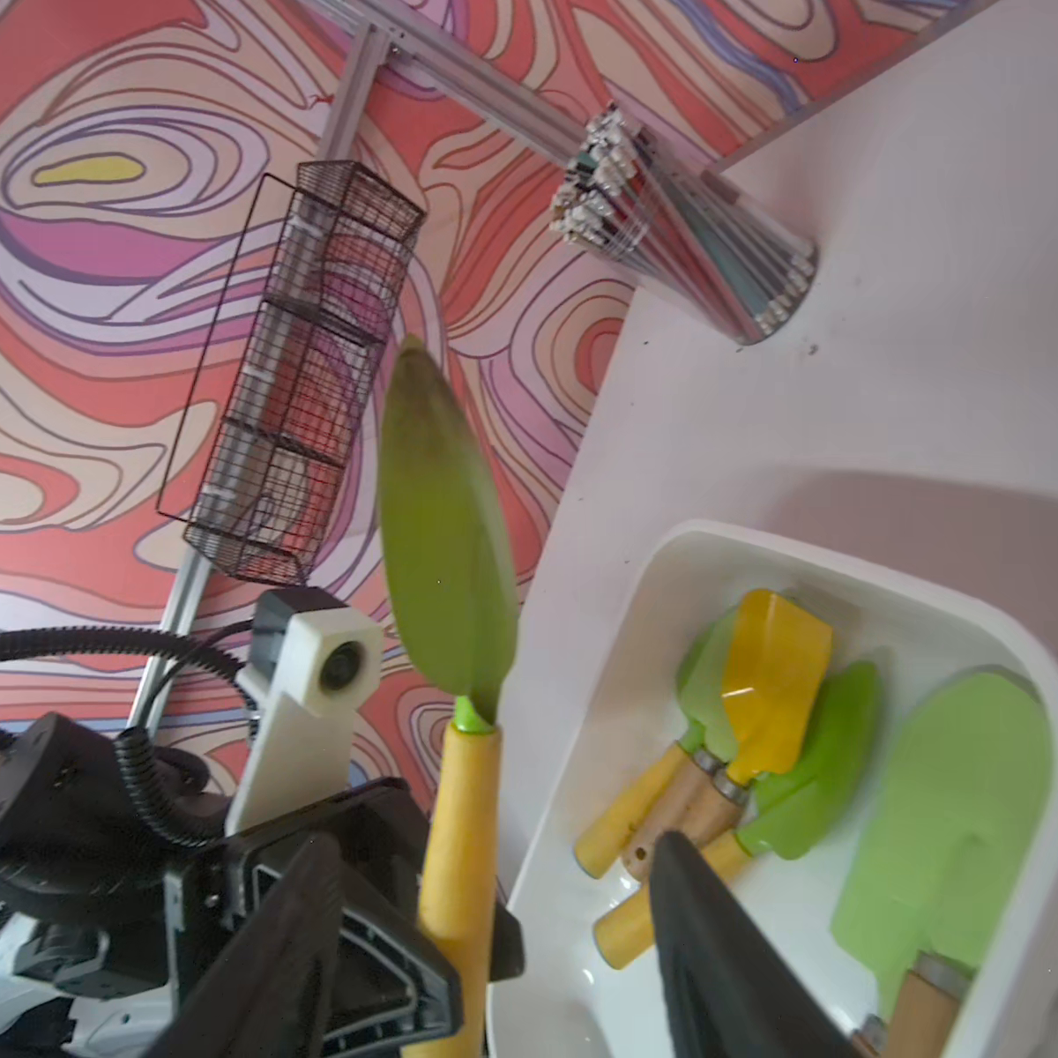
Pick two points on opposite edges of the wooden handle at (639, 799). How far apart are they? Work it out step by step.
True size ≈ 10.0 cm
Endpoints: (581, 867), (684, 750)
Size in pixels = √((684 − 581)² + (867 − 750)²) = 156 px
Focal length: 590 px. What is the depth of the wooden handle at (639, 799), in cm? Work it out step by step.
Distance = focal length × true size ÷ size in pixels = 590 × 10.0 ÷ 156 = 37.8 cm
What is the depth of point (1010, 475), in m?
0.274
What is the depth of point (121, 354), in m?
0.621
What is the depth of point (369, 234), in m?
0.653
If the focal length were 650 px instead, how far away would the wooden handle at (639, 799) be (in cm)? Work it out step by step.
Distance = focal length × true size ÷ size in pixels = 650 × 10.0 ÷ 156 = 41.7 cm
